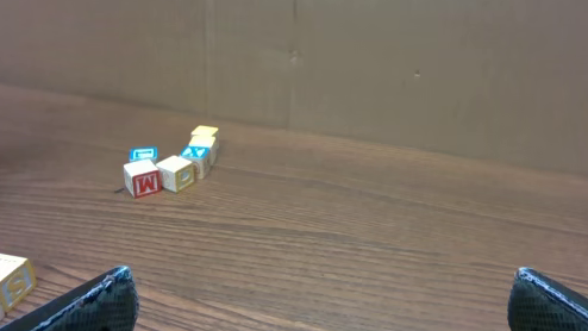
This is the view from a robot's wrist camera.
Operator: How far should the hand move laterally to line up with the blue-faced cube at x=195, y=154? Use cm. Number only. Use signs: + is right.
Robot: -15.7
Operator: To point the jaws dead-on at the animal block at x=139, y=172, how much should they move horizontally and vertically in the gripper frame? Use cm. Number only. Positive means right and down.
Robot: (-20.4, 13.3)
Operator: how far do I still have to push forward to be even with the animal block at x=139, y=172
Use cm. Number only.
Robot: 30.6
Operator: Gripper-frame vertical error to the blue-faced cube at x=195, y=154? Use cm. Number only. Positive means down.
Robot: 13.6
